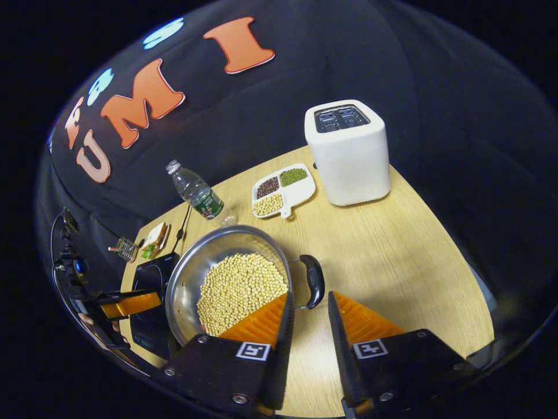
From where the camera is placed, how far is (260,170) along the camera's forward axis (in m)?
0.611

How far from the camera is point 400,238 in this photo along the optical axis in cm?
24.2

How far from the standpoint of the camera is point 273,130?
57.9 centimetres

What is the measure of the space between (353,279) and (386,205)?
0.164 meters

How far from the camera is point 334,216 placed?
1.104 ft

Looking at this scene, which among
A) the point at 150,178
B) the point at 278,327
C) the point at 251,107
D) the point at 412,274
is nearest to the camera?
the point at 278,327

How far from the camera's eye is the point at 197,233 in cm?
50.1

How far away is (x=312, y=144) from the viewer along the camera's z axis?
25.5 centimetres

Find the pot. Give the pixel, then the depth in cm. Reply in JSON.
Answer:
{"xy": [195, 267], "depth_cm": 34.1}

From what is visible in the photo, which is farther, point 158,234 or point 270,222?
point 158,234

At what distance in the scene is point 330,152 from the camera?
0.830ft

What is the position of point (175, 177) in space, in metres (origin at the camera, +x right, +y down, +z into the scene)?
(-0.224, -0.076, 0.349)

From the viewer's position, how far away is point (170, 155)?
597 mm

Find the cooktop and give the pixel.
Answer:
[151,279]

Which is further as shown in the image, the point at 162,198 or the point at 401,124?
the point at 162,198

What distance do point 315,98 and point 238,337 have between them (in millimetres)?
654

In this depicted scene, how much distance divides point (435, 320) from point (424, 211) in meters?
0.208

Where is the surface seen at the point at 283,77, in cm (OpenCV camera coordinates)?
(-0.6, -46.3, 43.7)

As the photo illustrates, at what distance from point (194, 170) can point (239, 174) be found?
19.1cm
